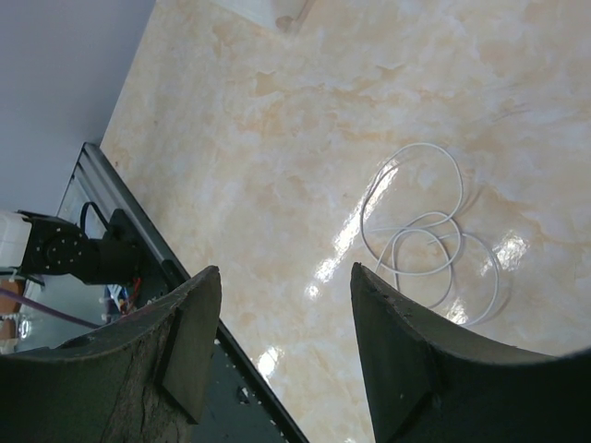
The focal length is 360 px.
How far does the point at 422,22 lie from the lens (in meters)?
0.293

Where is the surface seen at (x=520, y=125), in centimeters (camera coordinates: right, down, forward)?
(15.3, -6.8, 24.3)

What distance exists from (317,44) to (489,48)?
164mm

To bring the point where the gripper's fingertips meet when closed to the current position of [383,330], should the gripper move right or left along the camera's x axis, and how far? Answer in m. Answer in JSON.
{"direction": "right", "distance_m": 0.028}

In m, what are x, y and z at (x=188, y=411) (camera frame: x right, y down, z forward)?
(-0.030, 0.052, 0.100)

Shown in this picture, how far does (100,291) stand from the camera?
1.871ft

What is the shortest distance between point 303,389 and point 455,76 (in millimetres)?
294

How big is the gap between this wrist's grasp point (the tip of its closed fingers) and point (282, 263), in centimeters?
21.1

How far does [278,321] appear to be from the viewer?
355 millimetres

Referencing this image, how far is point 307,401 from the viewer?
12.81 inches

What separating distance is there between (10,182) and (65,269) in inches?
13.76

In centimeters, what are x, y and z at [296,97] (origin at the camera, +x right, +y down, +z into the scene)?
(0.1, -13.0, 36.9)

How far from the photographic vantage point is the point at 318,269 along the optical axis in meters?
0.332

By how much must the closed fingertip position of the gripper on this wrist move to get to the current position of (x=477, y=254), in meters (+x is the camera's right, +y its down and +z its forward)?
(0.131, 0.001, 0.102)

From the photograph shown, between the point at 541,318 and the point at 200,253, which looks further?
the point at 200,253

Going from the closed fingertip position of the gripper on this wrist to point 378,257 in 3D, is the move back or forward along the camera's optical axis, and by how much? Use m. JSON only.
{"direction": "forward", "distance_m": 0.149}

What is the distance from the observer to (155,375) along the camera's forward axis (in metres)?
0.076

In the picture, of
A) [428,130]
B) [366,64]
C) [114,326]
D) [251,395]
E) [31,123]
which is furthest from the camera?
[31,123]

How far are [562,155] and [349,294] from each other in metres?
0.182

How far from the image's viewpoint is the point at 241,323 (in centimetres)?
38.6

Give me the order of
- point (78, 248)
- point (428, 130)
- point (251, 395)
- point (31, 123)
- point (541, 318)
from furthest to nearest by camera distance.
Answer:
point (31, 123) > point (78, 248) > point (251, 395) > point (428, 130) > point (541, 318)

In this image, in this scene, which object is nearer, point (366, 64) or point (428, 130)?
point (428, 130)

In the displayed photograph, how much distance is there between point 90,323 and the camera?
576 millimetres

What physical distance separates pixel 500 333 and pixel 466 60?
0.198 meters

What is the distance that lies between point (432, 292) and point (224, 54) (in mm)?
370

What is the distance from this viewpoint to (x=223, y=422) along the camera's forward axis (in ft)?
1.248

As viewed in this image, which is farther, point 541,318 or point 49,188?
point 49,188
